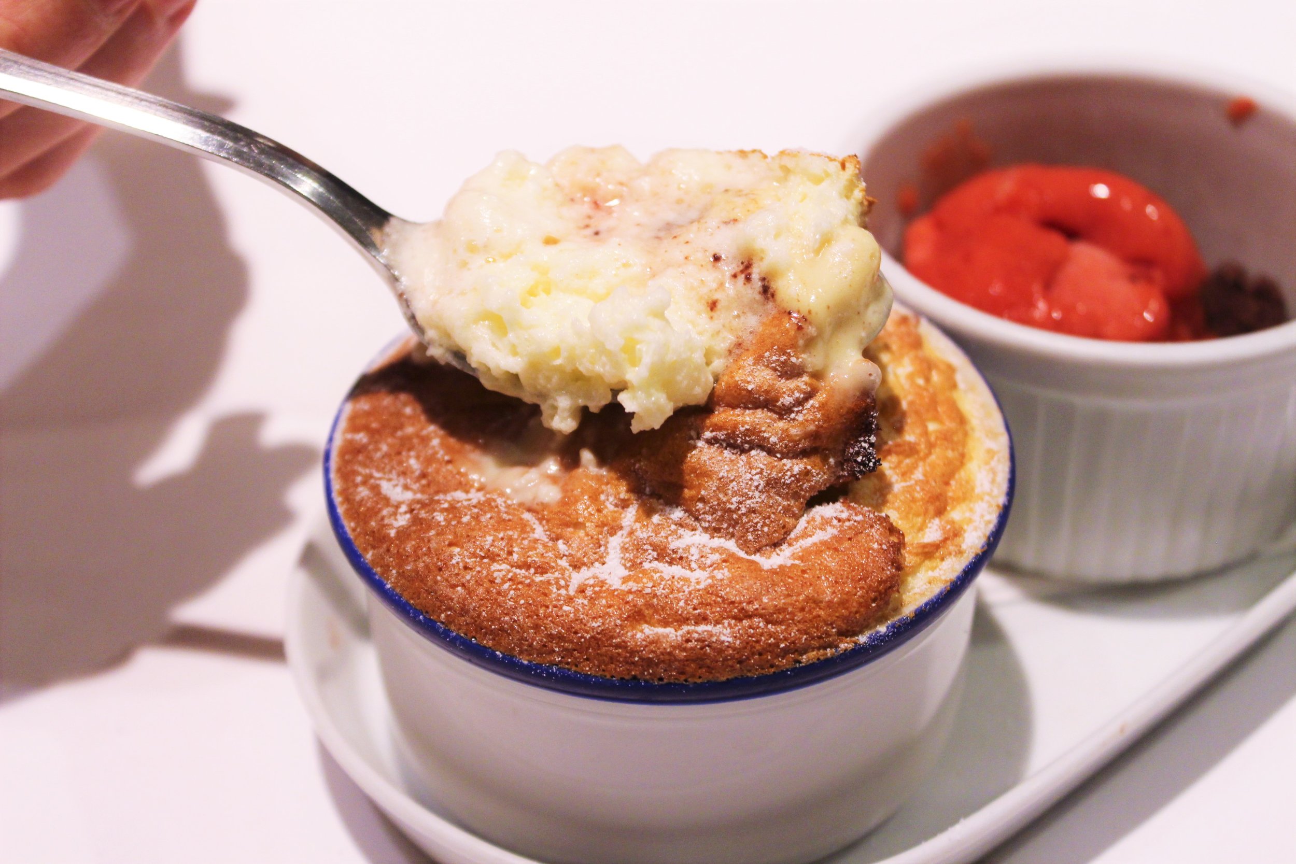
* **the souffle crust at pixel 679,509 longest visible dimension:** 8 cm
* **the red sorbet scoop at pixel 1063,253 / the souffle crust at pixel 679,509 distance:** 11 cm
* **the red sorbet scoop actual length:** 5 cm
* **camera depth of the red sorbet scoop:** 28 cm
